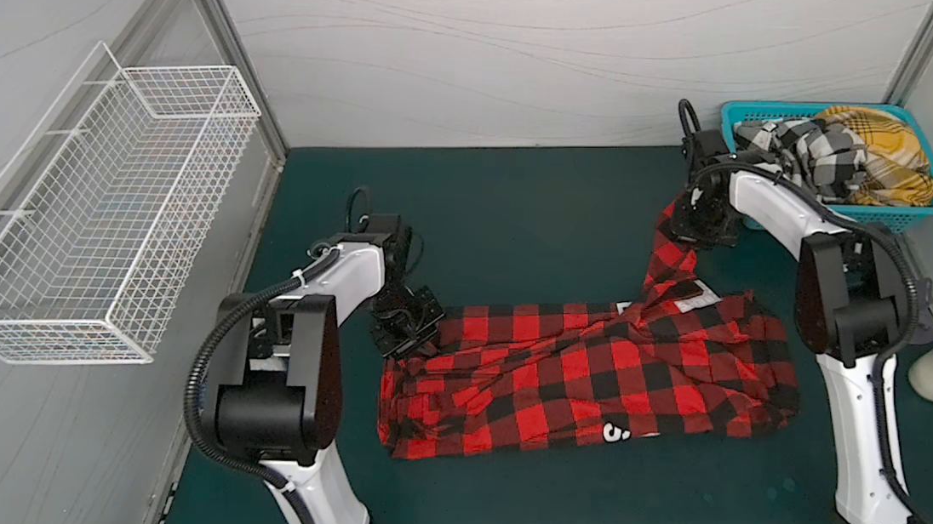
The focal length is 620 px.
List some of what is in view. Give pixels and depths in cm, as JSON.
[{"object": "yellow plaid shirt", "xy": [896, 172], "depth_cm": 106.9}]
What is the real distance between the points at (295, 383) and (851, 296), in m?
0.53
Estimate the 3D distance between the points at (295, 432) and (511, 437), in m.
0.42
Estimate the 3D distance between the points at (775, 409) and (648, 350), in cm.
19.6
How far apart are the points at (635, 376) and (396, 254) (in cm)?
39.4
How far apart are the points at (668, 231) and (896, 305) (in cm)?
38.5
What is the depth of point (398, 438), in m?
0.86
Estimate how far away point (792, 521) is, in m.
0.82
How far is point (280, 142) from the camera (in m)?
1.25
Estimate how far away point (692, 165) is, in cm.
91.5
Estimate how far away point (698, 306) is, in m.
0.98
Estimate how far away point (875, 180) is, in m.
1.09
